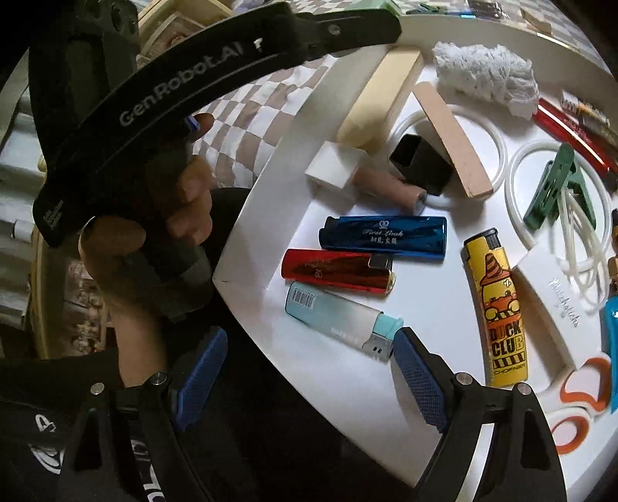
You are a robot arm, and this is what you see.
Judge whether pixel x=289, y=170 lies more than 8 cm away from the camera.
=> Yep
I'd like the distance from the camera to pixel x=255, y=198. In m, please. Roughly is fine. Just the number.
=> 0.16
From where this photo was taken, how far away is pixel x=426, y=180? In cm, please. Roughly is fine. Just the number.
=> 12
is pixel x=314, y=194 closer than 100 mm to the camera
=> Nope
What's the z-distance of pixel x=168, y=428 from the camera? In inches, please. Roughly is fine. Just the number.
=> 2
